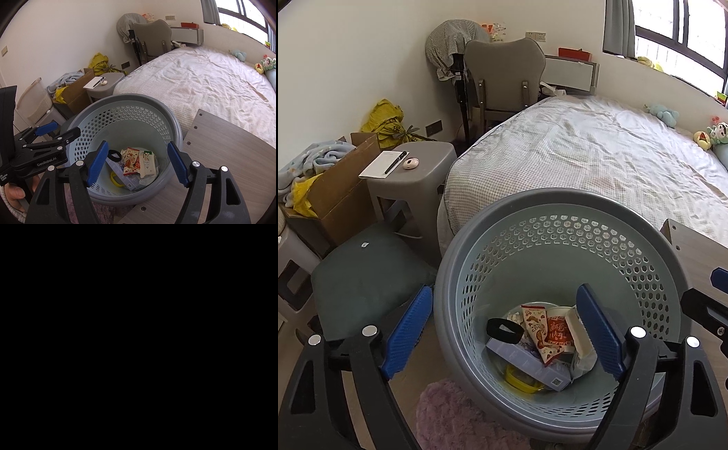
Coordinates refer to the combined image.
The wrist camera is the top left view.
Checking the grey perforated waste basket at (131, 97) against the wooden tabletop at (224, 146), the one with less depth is the wooden tabletop.
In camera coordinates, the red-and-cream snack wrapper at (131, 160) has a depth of 35.7 centimeters.
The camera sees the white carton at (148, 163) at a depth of 31.5 centimeters.
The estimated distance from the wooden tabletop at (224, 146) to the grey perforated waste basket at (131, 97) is 25.6 centimeters.
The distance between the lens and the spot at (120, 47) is 130.3 centimeters.
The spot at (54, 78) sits 83.4 centimeters from the camera.
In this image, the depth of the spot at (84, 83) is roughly 87.2 centimeters.
